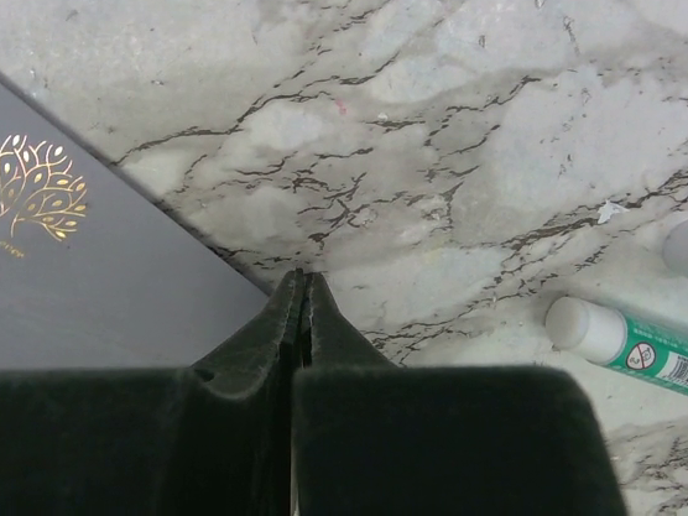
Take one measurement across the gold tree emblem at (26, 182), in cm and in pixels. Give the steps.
Actual size ≈ 3.1 cm
Edge pixels: (5, 139), (55, 239)
Size in the image = √((55 − 5)² + (239 − 139)²) = 112 px
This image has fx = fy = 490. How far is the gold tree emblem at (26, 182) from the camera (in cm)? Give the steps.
Distance = focal length × actual size / size in the image = 490 × 3.1 / 112 = 13.6 cm
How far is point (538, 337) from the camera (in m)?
0.17
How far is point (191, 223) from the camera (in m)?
0.14
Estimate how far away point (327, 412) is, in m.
0.03
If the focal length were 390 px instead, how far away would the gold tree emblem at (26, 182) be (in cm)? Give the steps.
Distance = focal length × actual size / size in the image = 390 × 3.1 / 112 = 10.8 cm
